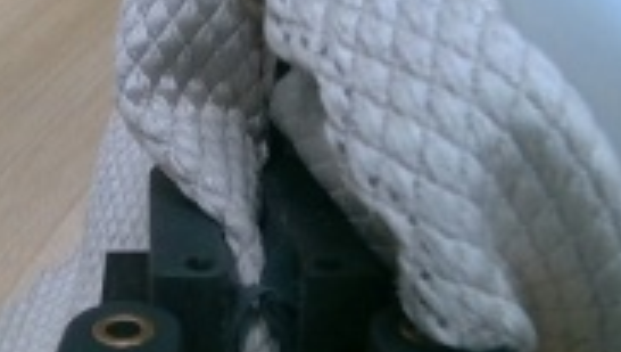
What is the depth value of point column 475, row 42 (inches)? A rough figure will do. The camera is 3 inches from point column 475, row 42.
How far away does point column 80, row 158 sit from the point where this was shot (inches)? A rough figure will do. Its depth is about 7 inches.
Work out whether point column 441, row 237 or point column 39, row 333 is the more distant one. Looks like point column 39, row 333.
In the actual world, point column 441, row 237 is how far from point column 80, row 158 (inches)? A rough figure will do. 5 inches or so.
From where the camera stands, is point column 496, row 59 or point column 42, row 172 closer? Going with point column 496, row 59.
